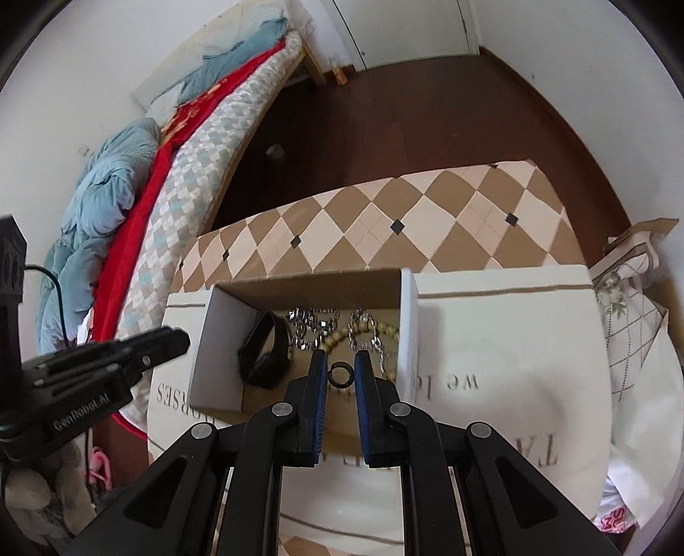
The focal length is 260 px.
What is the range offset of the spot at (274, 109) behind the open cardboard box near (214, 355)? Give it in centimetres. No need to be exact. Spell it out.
One hundred thirty-six centimetres
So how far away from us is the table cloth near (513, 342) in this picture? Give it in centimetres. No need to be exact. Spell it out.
Eighteen centimetres
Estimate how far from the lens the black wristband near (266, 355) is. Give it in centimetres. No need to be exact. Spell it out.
Twenty-two centimetres
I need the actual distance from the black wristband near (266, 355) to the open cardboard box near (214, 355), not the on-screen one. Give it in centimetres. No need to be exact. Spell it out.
Five centimetres
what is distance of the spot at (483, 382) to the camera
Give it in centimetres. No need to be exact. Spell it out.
Eighteen centimetres
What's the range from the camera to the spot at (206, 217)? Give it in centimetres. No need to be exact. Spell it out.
Fifty-four centimetres
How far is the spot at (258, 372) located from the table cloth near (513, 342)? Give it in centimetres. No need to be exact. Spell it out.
Twenty-two centimetres
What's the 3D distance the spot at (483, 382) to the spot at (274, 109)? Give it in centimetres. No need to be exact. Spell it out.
Two hundred nine centimetres
